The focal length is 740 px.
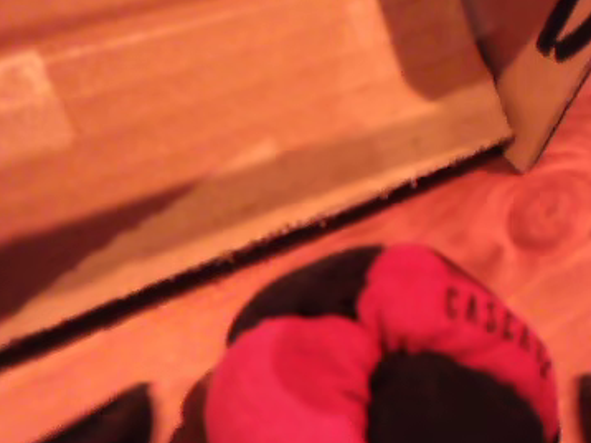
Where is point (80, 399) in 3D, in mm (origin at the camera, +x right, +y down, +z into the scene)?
(-39, 33, 139)

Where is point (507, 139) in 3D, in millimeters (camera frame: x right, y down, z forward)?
(54, -21, 188)

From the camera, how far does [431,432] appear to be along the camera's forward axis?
10.2 centimetres

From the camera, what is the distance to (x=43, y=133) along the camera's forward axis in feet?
0.45

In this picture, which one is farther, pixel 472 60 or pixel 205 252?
pixel 472 60

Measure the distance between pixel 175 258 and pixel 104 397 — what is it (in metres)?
0.03

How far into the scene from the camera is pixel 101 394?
0.14 metres

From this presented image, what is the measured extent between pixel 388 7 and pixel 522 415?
0.341 ft

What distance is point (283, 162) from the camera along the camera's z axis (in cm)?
15.8

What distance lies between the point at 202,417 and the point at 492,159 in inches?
4.04

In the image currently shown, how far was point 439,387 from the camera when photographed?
0.10 m

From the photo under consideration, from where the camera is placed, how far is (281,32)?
0.16 meters

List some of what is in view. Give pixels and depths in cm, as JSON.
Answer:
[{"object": "footbag", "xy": [382, 437], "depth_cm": 10.1}]

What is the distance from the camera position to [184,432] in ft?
0.45

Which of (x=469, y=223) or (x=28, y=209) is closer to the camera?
(x=28, y=209)

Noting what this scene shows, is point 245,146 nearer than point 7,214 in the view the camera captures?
No

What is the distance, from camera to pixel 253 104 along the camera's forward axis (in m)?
0.16
